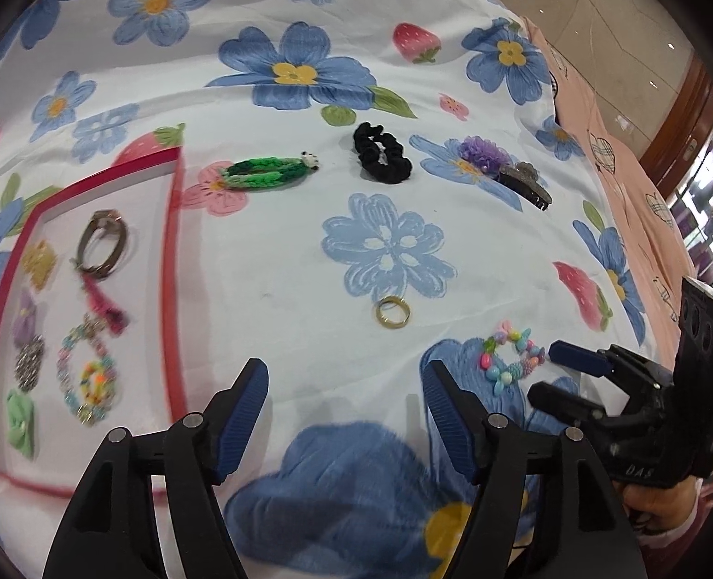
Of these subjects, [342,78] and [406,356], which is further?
[342,78]

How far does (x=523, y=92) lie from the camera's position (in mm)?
471

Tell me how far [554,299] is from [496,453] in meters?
0.238

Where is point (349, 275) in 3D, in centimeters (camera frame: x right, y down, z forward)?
(-0.5, -1.0, 20.4)

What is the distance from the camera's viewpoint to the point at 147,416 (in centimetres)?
11.7

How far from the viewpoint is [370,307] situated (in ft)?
0.634

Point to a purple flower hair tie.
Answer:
(481, 150)

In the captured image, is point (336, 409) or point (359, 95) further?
point (359, 95)

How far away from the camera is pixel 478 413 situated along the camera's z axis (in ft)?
0.265

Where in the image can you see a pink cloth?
(635, 173)

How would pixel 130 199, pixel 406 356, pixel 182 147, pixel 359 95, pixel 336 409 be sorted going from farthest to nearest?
pixel 359 95 > pixel 182 147 > pixel 130 199 > pixel 406 356 > pixel 336 409

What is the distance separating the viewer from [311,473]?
0.346 feet

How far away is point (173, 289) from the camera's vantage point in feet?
0.523

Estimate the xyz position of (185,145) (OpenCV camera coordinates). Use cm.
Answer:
(-18.8, -16.2, 24.4)

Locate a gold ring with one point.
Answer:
(393,311)

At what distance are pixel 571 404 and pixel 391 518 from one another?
0.119 meters

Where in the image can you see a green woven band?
(267,172)

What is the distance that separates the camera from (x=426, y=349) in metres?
0.181

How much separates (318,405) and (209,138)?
0.294m

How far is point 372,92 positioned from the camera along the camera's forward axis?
37.5cm

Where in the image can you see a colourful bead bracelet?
[511,359]

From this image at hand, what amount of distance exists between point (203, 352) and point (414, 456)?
132mm

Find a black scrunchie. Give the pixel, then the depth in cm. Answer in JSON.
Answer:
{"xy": [382, 152], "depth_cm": 28.1}
